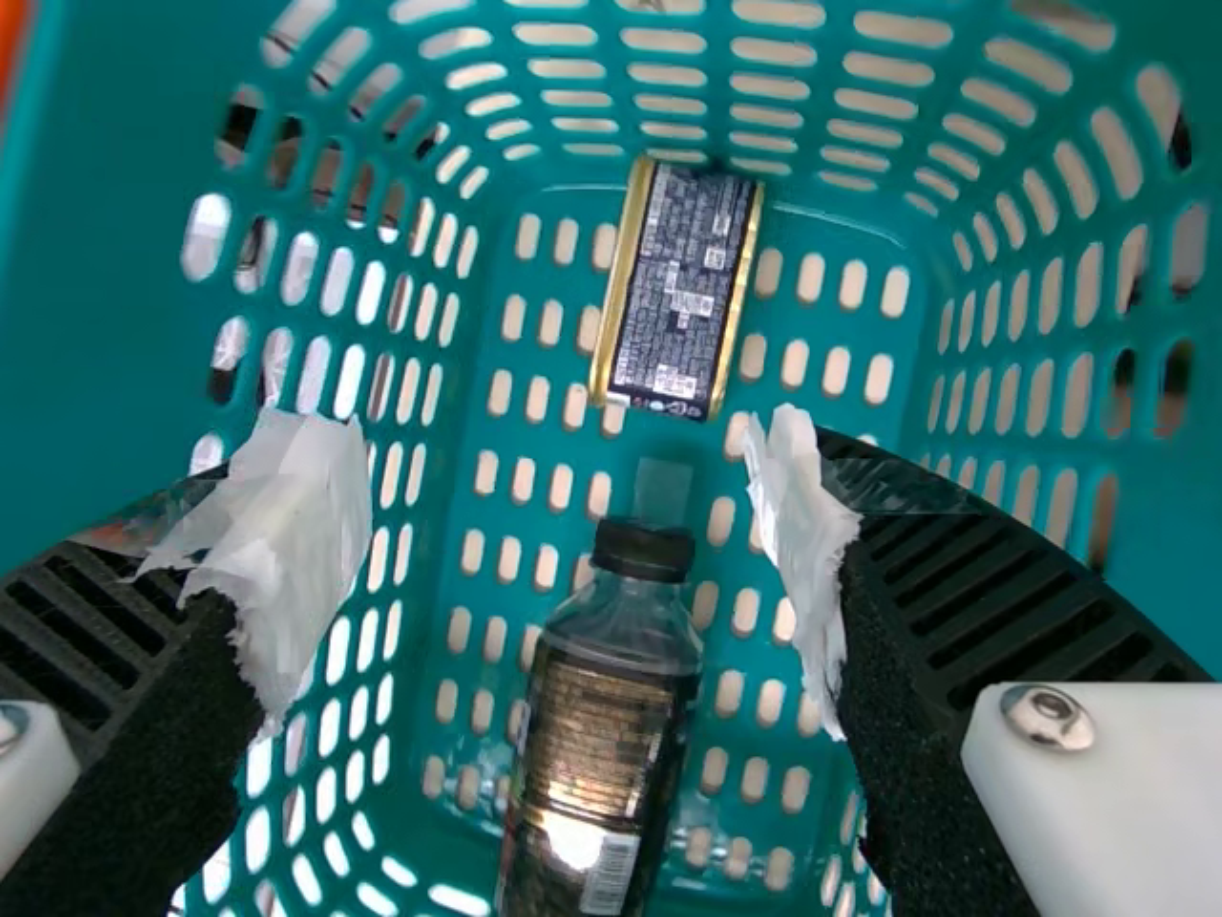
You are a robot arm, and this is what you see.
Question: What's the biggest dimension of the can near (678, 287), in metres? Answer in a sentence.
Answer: The true length of the can near (678, 287), not its pixel size, is 0.093 metres.

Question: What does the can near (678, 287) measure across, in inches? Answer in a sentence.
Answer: In reality, the can near (678, 287) is 2.0 inches wide.

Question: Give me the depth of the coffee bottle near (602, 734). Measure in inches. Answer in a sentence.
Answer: In camera coordinates, the coffee bottle near (602, 734) has a depth of 10.3 inches.

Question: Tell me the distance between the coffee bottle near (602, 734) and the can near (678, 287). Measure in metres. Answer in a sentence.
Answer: The straight-line distance between the coffee bottle near (602, 734) and the can near (678, 287) is 0.164 metres.

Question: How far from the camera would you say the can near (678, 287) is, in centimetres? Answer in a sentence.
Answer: The can near (678, 287) sits 27.9 centimetres from the camera.

